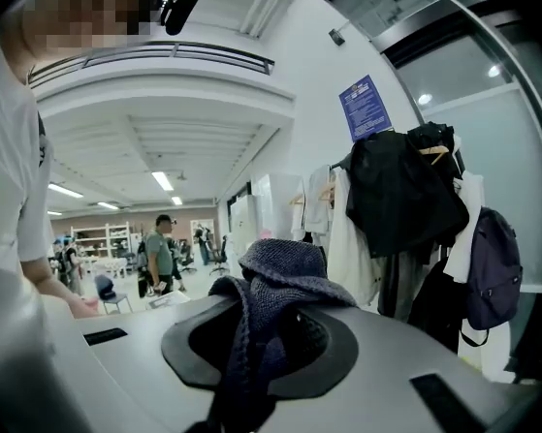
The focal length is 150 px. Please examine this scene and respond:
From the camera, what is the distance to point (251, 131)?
2.125 meters

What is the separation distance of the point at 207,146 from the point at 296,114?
167.2 centimetres

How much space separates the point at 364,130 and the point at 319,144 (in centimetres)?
44.7

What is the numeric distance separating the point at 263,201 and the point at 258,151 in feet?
4.035

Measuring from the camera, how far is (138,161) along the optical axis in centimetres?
191.3

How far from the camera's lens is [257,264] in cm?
9.6

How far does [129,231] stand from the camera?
361.0 centimetres

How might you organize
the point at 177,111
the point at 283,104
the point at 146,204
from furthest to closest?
the point at 146,204
the point at 283,104
the point at 177,111

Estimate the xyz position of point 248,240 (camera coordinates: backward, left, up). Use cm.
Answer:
(-170.3, 26.2, -28.7)

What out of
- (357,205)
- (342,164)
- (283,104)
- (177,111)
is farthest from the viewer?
(283,104)

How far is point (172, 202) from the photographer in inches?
164.72

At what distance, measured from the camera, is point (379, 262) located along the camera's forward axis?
27.76 inches

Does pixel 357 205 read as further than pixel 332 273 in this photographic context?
No

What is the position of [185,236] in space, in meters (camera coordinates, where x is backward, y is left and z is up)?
(-4.223, 2.714, -0.646)

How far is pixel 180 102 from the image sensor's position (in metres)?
1.048

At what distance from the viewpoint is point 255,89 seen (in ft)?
4.272

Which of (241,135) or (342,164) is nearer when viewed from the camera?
(342,164)

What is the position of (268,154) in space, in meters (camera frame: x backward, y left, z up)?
(-2.103, 0.037, 0.929)

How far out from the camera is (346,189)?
0.678 metres

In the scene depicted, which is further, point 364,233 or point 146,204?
point 146,204

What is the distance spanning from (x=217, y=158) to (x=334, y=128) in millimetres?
2410

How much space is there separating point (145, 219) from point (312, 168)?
5185 millimetres

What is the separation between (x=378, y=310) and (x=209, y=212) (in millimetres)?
4829
